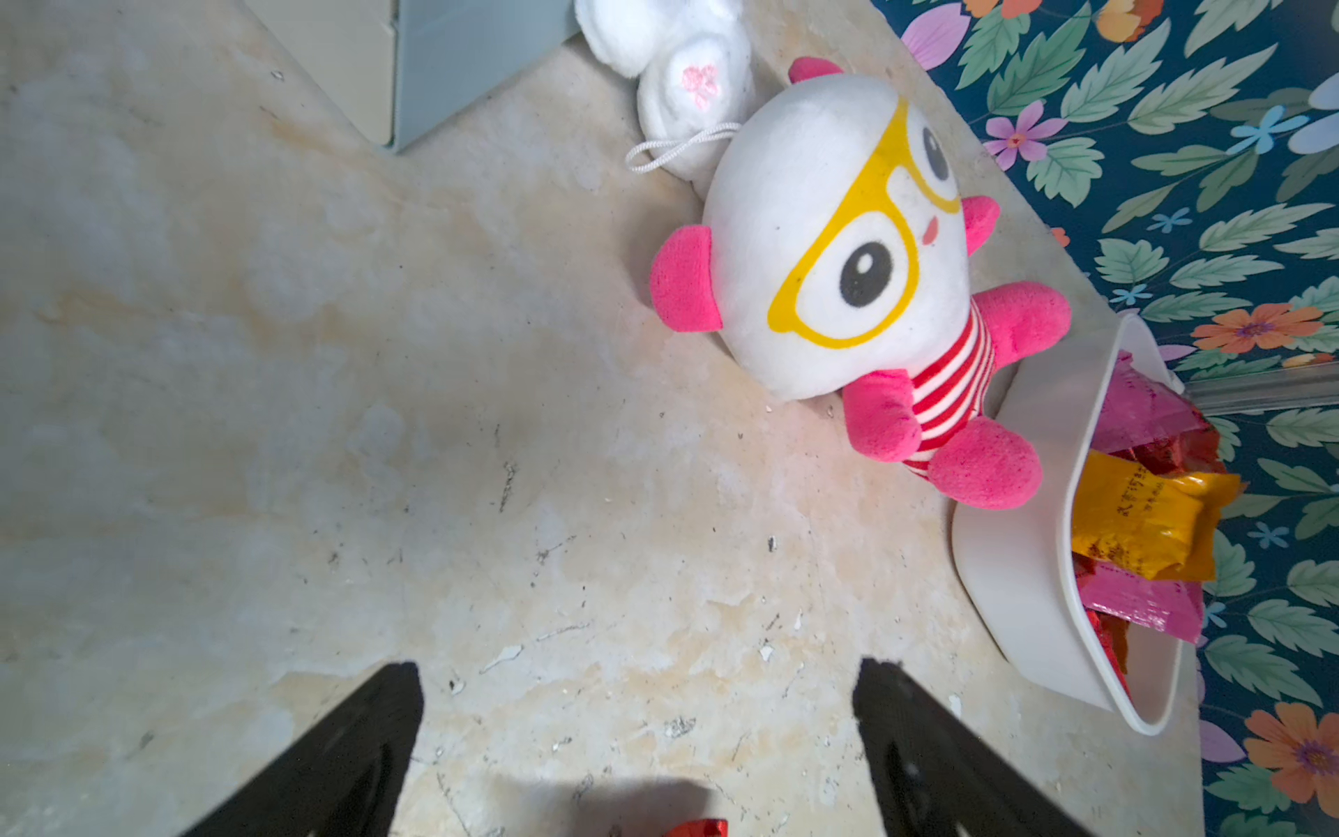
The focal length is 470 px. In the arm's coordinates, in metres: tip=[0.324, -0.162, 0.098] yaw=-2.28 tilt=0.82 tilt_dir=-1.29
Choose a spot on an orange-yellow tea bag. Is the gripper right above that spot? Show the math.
Orange-yellow tea bag: at (1146, 521)
Where the gripper would land: (528, 613)
Error right in the image ≈ 0.287 m
Error up in the image ≈ 0.028 m
Image right, in the arm's axes = (cos(yaw), sin(yaw)) = (cos(-2.28), sin(-2.28)) = (-0.651, -0.759)
Image up, in the arm's axes = (-sin(yaw), cos(yaw)) = (0.759, -0.651)
Move = error right × image right + error up × image up = 0.287 × (-0.651, -0.759) + 0.028 × (0.759, -0.651) = (-0.166, -0.236) m
New position = tip + move = (0.324, -0.162) + (-0.166, -0.236) = (0.158, -0.398) m
Distance to move = √((-0.166)² + (-0.236)²) = 0.289 m
Lined up (within 0.02 m)? 0.289 ≥ 0.02, so no
